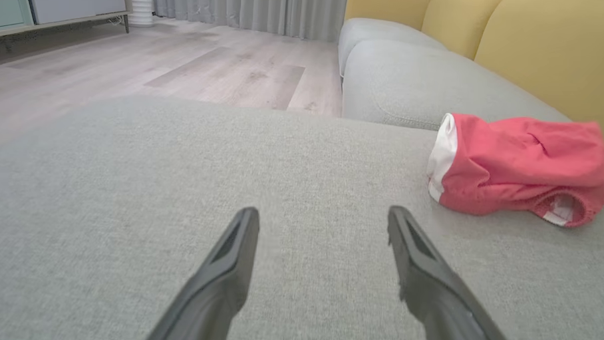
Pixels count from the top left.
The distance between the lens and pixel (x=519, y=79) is 4 feet.
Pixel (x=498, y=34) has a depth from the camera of 5 feet.
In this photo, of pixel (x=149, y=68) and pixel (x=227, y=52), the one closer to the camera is pixel (x=149, y=68).
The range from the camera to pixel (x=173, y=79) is 6 feet.
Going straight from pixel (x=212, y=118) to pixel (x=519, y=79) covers 4 feet.
